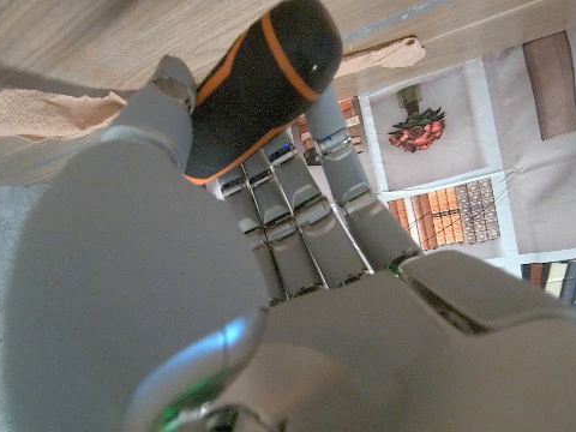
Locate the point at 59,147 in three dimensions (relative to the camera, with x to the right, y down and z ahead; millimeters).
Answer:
(-406, -112, 445)

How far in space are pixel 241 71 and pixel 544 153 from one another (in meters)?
0.58

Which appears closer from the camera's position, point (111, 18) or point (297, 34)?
point (297, 34)

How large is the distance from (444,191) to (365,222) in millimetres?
497

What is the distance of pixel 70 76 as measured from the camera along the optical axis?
0.24 metres

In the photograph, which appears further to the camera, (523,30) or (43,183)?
(43,183)

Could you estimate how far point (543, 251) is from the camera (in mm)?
498

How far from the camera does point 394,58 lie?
0.38 metres

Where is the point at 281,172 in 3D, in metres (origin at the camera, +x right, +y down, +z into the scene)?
(-0.004, -0.020, 0.133)

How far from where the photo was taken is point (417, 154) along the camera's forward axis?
1.775 feet

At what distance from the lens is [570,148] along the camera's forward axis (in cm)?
46.8

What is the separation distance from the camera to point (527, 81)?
474mm

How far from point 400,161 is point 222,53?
406mm

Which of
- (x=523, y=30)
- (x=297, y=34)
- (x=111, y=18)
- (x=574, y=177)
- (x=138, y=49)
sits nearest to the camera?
(x=297, y=34)

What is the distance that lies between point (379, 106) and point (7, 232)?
0.97 metres

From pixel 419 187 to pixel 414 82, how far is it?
18.1 centimetres

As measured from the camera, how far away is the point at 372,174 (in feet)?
1.88

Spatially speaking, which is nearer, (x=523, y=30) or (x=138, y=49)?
(x=138, y=49)

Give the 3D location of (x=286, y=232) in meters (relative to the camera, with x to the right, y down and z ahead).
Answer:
(-0.001, 0.007, 0.123)

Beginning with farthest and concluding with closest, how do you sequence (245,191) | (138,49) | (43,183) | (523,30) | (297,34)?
(43,183) → (523,30) → (138,49) → (245,191) → (297,34)

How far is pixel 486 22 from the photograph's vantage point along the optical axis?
351 millimetres

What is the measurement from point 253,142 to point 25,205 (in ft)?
3.07

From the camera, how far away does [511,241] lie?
1.677ft
